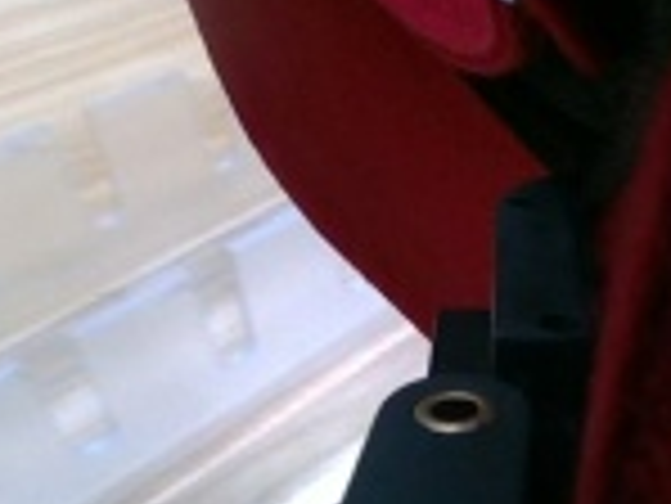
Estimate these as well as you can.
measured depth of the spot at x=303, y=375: 28 cm.
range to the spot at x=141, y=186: 29 cm.
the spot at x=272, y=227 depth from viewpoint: 23 cm.
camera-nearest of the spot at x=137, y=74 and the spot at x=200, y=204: The spot at x=200, y=204.
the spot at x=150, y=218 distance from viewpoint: 30 cm.
